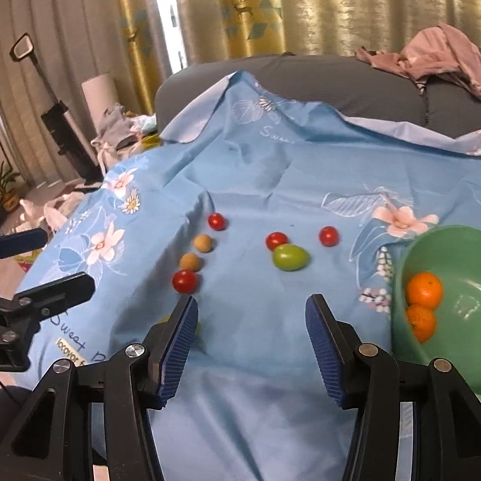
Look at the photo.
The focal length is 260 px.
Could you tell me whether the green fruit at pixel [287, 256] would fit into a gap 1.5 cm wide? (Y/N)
N

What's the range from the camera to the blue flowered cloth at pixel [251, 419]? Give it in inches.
7.4 in

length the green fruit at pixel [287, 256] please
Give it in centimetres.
4.6 cm

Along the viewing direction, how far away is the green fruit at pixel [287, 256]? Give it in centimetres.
31.5 cm

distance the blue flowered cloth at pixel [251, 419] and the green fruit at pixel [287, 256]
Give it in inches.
7.5 in

